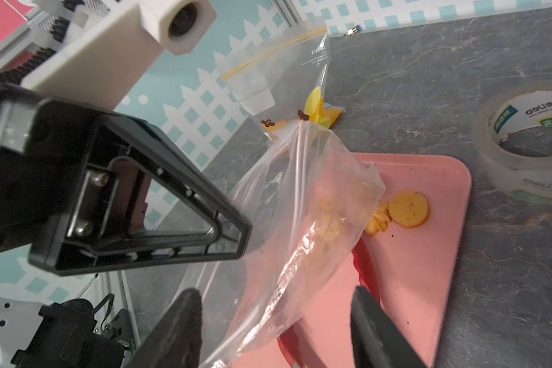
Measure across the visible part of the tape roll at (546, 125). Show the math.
Real size ≈ 10.8 cm
Opposite edges: (542, 203), (549, 81)
Size in the image = √((549 - 542)² + (203 - 81)²) = 122 px
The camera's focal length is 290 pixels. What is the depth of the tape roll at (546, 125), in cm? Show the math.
Distance from the camera = focal length × real size / size in the image = 290 × 10.8 / 122 = 25.7 cm
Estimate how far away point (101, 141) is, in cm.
12.2
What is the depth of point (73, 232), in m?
0.120
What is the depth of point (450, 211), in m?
0.303
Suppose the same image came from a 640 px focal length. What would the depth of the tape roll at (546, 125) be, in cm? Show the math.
Distance from the camera = focal length × real size / size in the image = 640 × 10.8 / 122 = 56.7 cm
